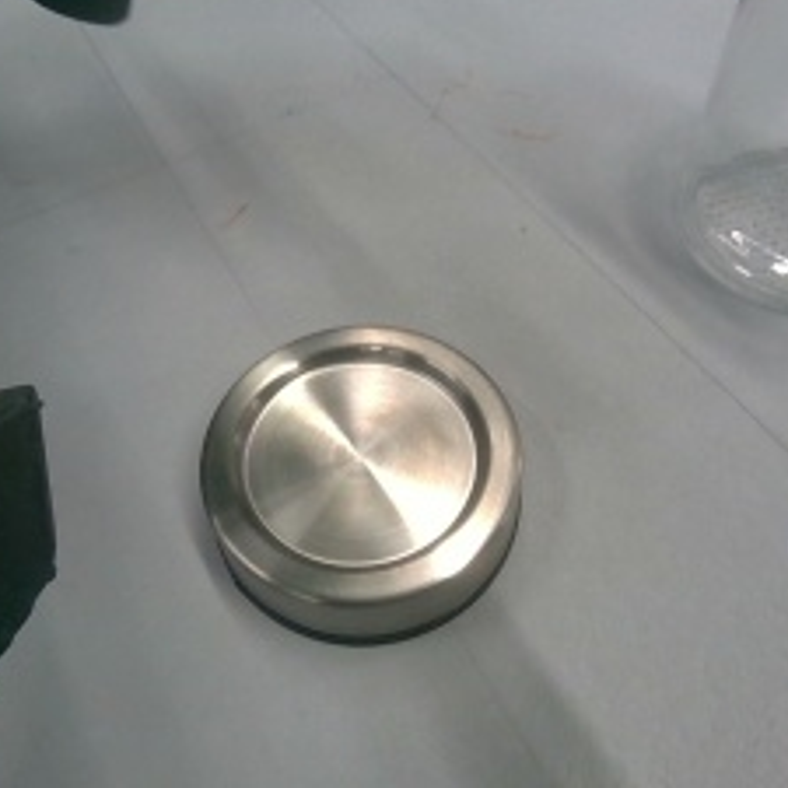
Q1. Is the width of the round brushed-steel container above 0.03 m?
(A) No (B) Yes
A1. (B)

